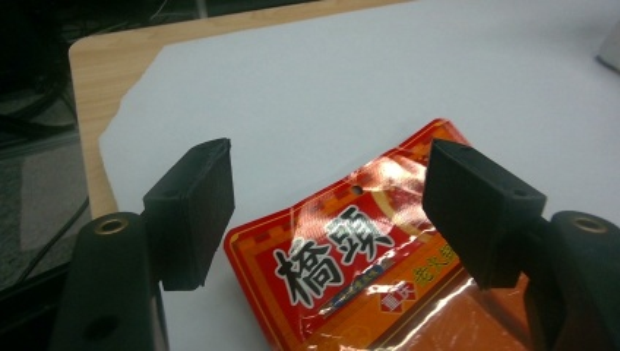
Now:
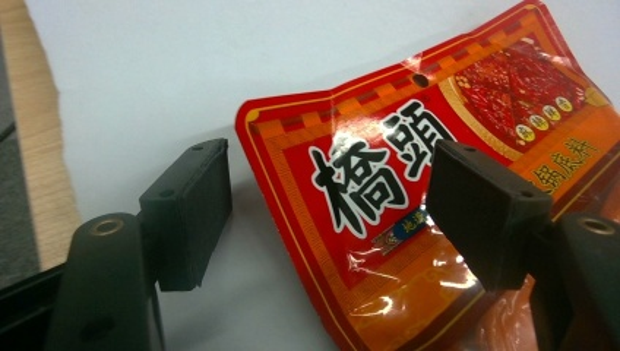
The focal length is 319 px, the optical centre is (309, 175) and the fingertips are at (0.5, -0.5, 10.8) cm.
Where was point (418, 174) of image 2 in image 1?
[351, 259]
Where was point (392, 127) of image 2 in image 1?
[334, 228]
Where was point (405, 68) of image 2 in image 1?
[346, 182]
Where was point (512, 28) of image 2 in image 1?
[428, 140]
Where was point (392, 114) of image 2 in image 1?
[334, 219]
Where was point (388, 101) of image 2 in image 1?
[332, 209]
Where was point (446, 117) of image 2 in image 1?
[375, 215]
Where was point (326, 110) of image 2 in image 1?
[287, 222]
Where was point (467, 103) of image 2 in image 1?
[391, 202]
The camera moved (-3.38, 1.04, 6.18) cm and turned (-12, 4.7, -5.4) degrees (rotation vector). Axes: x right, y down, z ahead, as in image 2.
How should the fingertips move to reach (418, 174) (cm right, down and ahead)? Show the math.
Match in image 1: (351, 259)
Lens distortion: small
Without the rotation = (351, 259) rotated by (12, -4.7, 5.4) degrees = (319, 192)
Shift in x = 319 - 418 = -99 px
Pixels from centre = 319 - 309 = 10 px
Depth = (focal length * move right - pixels from centre * move ahead) / shift = (319 * (-3.38) - 10 * 6.18) / (-99) = (-1078.22 - 61.8) / (-99) = -1140.02 / (-99) = 11.5 cm
Right of the camera = (x - centre x) * depth / focal length = (418 - 309) * 11.5 / 319 = 3.9 cm
Down from the camera = (y - centre y) * depth / focal length = (174 - 175) * 11.5 / 319 = 0.0 cm
Offset = (right, down, depth) - fingertips = (3.9, 0.0, 11.5) - (0.5, -0.5, 10.8) = (3.4, 0.5, 0.7) cm
Would closing now pinch that exact spot? maybe
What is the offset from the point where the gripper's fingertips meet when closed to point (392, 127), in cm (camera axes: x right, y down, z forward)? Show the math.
Match in image 1: (334, 228)
Lens distortion: small
Without the rotation = (334, 228) rotated by (12, -4.7, 5.4) degrees = (306, 162)
Shift in x = 306 - 392 = -86 px
Pixels from centre = 306 - 309 = -3 px
Depth = (focal length * move right - pixels from centre * move ahead) / shift = (319 * (-3.38) - (-3) * 6.18) / (-86) = (-1078.22 - (-18.54)) / (-86) = -1059.68 / (-86) = 12.3 cm
Right of the camera = (x - centre x) * depth / focal length = (392 - 309) * 12.3 / 319 = 3.2 cm
Down from the camera = (y - centre y) * depth / focal length = (127 - 175) * 12.3 / 319 = -1.9 cm
Offset = (right, down, depth) - fingertips = (3.2, -1.9, 12.3) - (0.5, -0.5, 10.8) = (2.7, -1.4, 1.5) cm
Would closing now pinch that exact spot? no
